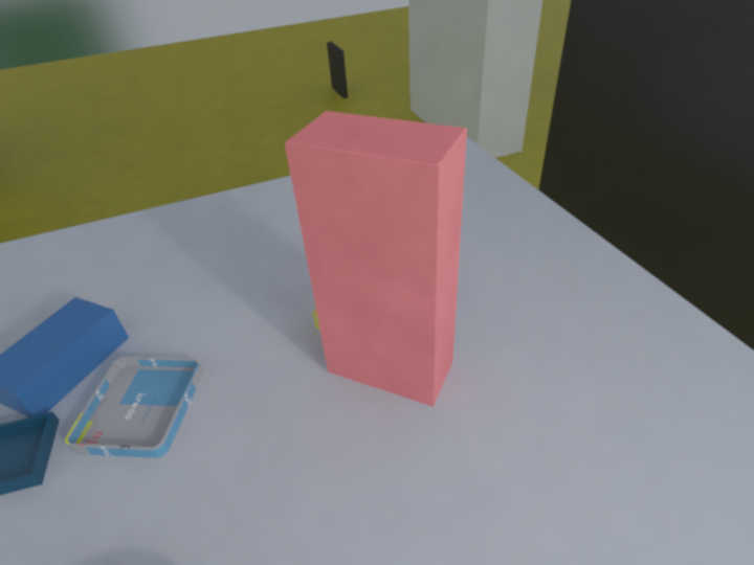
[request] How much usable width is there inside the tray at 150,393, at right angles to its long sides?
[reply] approximately 0.084 meters
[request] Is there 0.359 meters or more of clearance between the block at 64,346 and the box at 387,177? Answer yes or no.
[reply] no
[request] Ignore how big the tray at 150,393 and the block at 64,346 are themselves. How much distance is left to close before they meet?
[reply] approximately 0.025 meters
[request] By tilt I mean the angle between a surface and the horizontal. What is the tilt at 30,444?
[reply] approximately 0 deg
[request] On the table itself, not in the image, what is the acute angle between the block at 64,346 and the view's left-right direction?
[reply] approximately 66 deg
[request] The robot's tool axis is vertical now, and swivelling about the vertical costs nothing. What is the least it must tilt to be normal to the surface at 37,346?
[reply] approximately 0 deg
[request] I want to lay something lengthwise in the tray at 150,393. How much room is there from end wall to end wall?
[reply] approximately 0.094 meters
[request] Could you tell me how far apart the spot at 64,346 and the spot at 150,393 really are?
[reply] approximately 0.092 meters
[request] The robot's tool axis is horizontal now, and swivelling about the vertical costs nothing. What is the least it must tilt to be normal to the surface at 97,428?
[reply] approximately 90 deg
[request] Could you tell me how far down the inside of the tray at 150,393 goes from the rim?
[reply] approximately 0.012 meters
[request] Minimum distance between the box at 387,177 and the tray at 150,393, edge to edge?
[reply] approximately 0.124 meters
